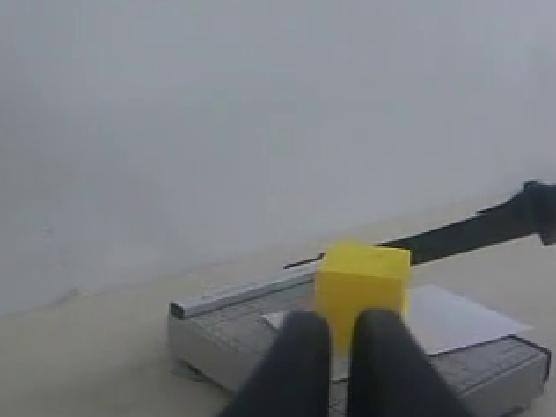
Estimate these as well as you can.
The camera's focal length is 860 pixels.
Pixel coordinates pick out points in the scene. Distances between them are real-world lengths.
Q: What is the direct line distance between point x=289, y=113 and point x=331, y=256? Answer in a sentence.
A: The vector from point x=289, y=113 to point x=331, y=256 has a length of 278 millimetres.
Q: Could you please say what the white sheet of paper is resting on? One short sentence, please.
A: The white sheet of paper is on the paper cutter.
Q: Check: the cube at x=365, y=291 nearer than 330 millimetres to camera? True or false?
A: false
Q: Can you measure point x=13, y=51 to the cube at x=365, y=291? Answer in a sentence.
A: From point x=13, y=51 to the cube at x=365, y=291 it is 332 millimetres.
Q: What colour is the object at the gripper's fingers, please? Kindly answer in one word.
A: Yellow
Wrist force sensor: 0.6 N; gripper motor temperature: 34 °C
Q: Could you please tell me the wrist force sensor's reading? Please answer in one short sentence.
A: The wrist force sensor reads 0.6 N.
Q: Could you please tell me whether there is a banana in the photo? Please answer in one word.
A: No
